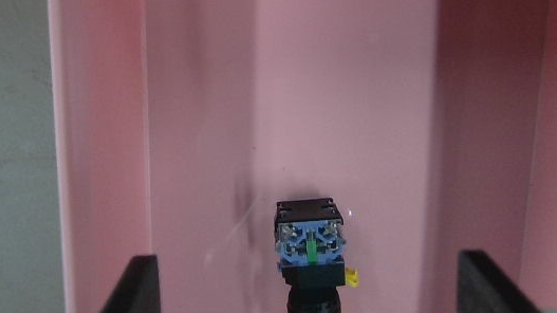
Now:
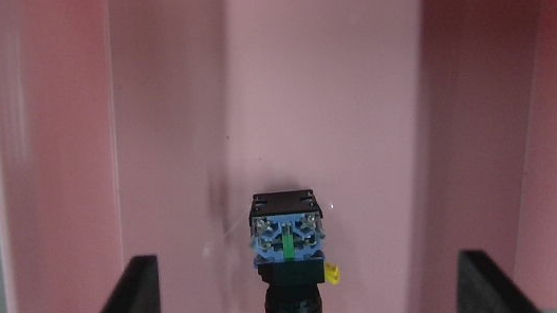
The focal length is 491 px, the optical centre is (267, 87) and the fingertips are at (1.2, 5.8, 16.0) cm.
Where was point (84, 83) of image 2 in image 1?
[125, 94]
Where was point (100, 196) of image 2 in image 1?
[135, 202]
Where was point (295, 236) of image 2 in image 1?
[318, 241]
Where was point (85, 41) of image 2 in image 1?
[127, 56]
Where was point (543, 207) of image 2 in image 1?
[548, 215]
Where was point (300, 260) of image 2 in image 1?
[323, 264]
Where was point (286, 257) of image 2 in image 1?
[310, 261]
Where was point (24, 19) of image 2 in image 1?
[87, 38]
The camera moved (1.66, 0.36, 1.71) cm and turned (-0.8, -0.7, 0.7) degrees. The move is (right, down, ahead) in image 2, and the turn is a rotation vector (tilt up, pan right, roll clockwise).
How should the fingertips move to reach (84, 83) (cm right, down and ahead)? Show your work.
In image 1: (125, 94)
Lens distortion: small
Corrected for the turn = (125, 94) rotated by (0.8, 0.7, -0.7) degrees = (132, 89)
Shift in x = 132 - 84 = 48 px
Pixels from centre = 132 - 267 = -135 px
Depth = (focal length * move right - pixels from centre * move ahead) / shift = (491 * 1.66 - (-135) * 1.71) / 48 = (815.06 - (-230.85)) / 48 = 1045.91 / 48 = 21.8 cm
Right of the camera = (x - centre x) * depth / focal length = (84 - 267) * 21.8 / 491 = -8.1 cm
Down from the camera = (y - centre y) * depth / focal length = (83 - 87) * 21.8 / 491 = -0.2 cm
From the fingertips = (right, down, depth) - fingertips = (-8.1, -0.2, 21.8) - (1.2, 5.8, 16.0) = (-9.3, -6.0, 5.8) cm
Between the fingers? no
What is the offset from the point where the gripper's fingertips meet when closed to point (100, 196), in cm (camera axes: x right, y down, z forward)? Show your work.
In image 1: (135, 202)
Lens distortion: small
Corrected for the turn = (135, 202) rotated by (0.8, 0.7, -0.7) degrees = (143, 196)
Shift in x = 143 - 100 = 43 px
Pixels from centre = 143 - 267 = -124 px
Depth = (focal length * move right - pixels from centre * move ahead) / shift = (491 * 1.66 - (-124) * 1.71) / 43 = (815.06 - (-212.04)) / 43 = 1027.1 / 43 = 23.9 cm
Right of the camera = (x - centre x) * depth / focal length = (100 - 267) * 23.9 / 491 = -8.1 cm
Down from the camera = (y - centre y) * depth / focal length = (196 - 87) * 23.9 / 491 = 5.3 cm
From the fingertips = (right, down, depth) - fingertips = (-8.1, 5.3, 23.9) - (1.2, 5.8, 16.0) = (-9.3, -0.5, 7.9) cm
Between the fingers? no
